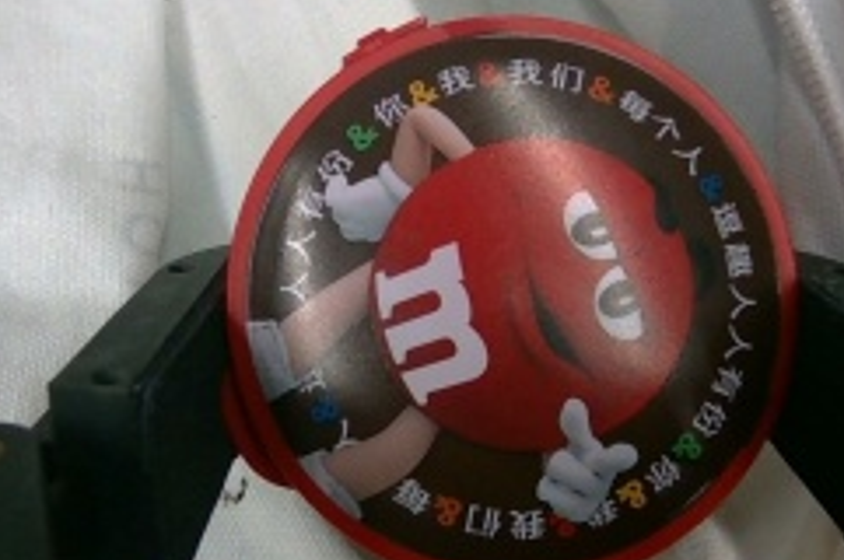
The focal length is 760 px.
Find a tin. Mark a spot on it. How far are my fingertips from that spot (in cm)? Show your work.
Where the fingertips would meet: pixel (489, 288), depth ≈ 11.2 cm
Tin: pixel (513, 299), depth ≈ 7.3 cm
Ahead = object depth - fingertip depth = 7.3 - 11.2 = -3.9 cm
Right of the fingertips ≈ -0.1 cm
Down from the fingertips ≈ -0.1 cm
Total distance = √(ahead² + right² + down²) = √((-3.9)² + (-0.1)² + (-0.1)²) = 3.9 cm
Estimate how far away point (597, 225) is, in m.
0.074
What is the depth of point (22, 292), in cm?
13.2
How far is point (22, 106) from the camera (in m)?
0.144
